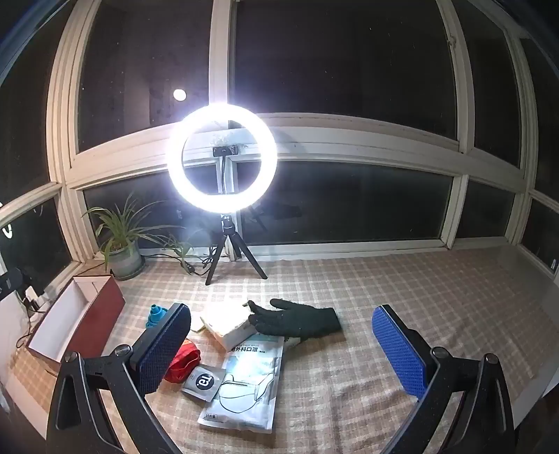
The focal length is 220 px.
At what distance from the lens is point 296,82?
0.496m

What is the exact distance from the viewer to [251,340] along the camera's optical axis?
0.383 m

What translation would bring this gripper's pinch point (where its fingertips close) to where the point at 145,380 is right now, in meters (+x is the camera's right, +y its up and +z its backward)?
(-0.053, -0.017, 0.070)

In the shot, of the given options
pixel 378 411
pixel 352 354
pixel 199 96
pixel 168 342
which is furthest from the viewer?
pixel 199 96

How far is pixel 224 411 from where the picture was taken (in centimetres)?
25.4

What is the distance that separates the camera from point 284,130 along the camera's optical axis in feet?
1.702

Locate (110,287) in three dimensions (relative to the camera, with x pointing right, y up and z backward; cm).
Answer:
(-44.4, -11.8, -42.7)

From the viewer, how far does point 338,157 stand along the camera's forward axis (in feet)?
1.866

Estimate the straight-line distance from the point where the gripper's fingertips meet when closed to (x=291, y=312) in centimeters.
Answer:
33.5

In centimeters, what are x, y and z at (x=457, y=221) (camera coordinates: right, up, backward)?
(73.0, 8.6, -66.3)

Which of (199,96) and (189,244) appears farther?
(189,244)

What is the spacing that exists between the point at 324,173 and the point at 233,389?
0.609 metres

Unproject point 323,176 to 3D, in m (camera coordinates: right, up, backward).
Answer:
(0.133, 0.202, -0.637)

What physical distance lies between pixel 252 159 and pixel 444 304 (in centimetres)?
68.2

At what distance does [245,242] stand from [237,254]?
6.5cm

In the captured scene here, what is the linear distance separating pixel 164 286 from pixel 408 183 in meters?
0.876

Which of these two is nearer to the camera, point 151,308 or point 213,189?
point 151,308

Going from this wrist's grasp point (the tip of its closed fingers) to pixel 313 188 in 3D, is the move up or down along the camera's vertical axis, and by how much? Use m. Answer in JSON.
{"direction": "up", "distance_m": 0.206}

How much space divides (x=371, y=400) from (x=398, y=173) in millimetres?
667

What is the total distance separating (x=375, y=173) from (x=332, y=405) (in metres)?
0.652

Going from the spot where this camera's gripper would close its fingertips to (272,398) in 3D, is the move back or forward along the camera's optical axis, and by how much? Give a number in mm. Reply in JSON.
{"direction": "forward", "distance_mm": 146}

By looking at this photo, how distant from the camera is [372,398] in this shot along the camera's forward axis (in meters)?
0.278

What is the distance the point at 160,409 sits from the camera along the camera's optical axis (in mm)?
249

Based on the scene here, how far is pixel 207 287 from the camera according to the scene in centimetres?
57.4

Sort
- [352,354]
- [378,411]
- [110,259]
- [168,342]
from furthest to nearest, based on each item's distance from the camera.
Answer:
[110,259] > [352,354] > [378,411] > [168,342]

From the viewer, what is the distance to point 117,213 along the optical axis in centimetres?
65.4

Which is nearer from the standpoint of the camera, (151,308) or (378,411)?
(378,411)
